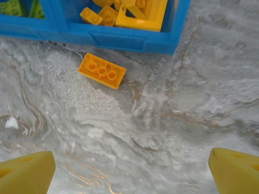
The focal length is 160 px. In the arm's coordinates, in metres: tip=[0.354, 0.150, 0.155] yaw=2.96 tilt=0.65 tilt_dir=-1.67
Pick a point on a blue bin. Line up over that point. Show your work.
Blue bin: pixel (117, 40)
Going straight down, the gripper lands at: (137, 140)
Offset right in the picture ~ -0.021 m
Offset up in the picture ~ 0.128 m
Picture right, in the arm's axes = (cos(yaw), sin(yaw)) = (cos(2.96), sin(2.96)) = (-0.984, 0.181)
Picture up, in the arm's axes = (-sin(yaw), cos(yaw)) = (-0.181, -0.984)
Move = offset right * picture right + offset up * picture up = -0.021 * (-0.984, 0.181) + 0.128 * (-0.181, -0.984) = (-0.003, -0.130) m
New position = tip + move = (0.354, 0.150) + (-0.003, -0.130) = (0.351, 0.020) m
Distance to move = sqrt((-0.003)**2 + (-0.130)**2) = 0.130 m
Lined up before the move (within 0.02 m)? 0.130 >= 0.02, so no
